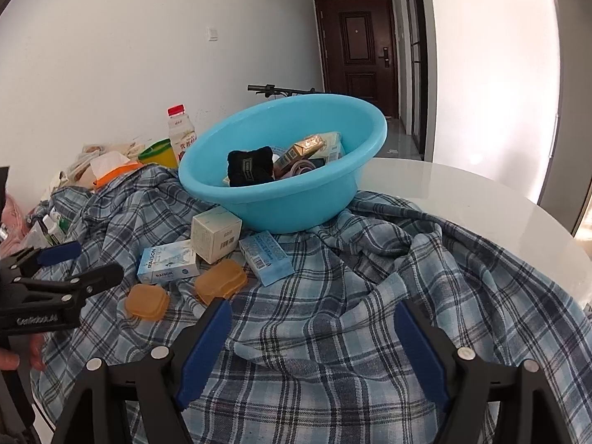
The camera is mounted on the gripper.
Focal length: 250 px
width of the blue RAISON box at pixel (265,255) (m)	0.043
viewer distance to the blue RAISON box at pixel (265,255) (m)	0.294
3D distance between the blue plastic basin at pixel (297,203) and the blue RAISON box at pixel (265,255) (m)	0.071
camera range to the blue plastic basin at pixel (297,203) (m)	0.290
